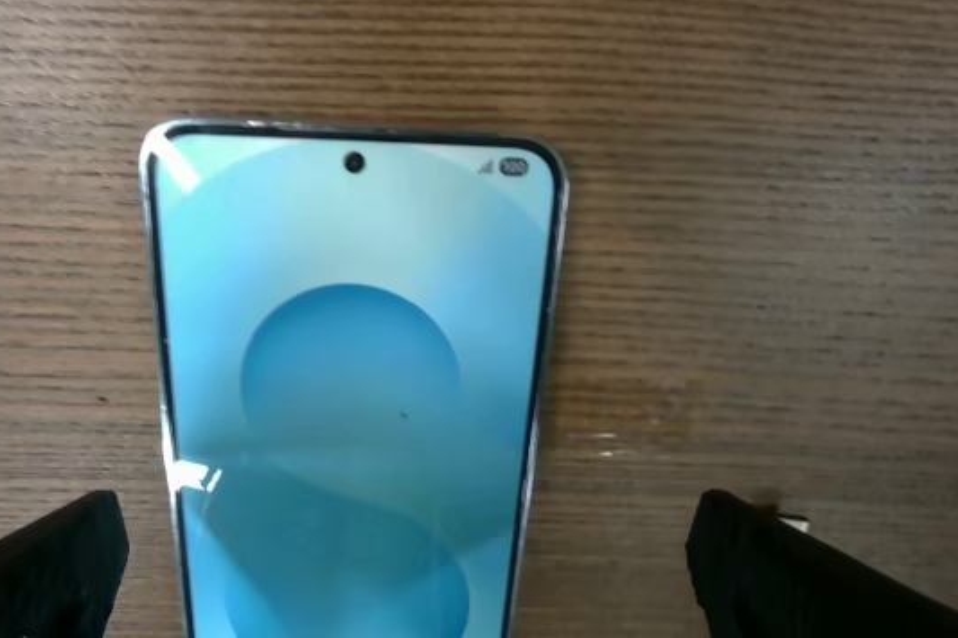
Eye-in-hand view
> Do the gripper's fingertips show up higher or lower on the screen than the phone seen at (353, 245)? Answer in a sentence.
The gripper's fingertips are lower in the photo.
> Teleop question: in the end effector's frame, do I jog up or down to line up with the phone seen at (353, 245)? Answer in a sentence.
For pointing at the phone seen at (353, 245), the required vertical shift in the gripper's frame is up.
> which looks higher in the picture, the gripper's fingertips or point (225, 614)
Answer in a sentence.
In the picture, the gripper's fingertips appear higher than point (225, 614).
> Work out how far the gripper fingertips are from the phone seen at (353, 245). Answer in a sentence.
Distance from the claw tips to the phone seen at (353, 245) is estimated at 1.8 inches.
